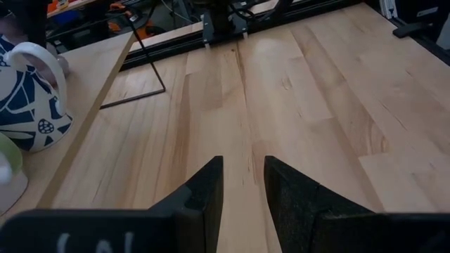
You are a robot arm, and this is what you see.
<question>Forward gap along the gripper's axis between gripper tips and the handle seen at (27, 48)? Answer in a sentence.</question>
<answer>For the fingertips to be even with the handle seen at (27, 48), the arm must advance 12cm.</answer>
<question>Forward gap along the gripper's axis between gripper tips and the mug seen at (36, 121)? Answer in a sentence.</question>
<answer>For the fingertips to be even with the mug seen at (36, 121), the arm must advance 13cm.</answer>
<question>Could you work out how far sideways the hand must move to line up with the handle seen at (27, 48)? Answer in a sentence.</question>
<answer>The left-right offset of the handle seen at (27, 48) with respect to the end effector is 20cm left.</answer>
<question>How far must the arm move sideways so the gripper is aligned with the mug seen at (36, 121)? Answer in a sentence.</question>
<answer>Laterally, the mug seen at (36, 121) lies away from the gripper tips by 21cm left.</answer>
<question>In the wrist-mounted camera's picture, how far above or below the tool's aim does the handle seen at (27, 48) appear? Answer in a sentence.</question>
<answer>From the hand camera's perspective, the handle seen at (27, 48) is offset from the gripper centerline by 5cm up.</answer>
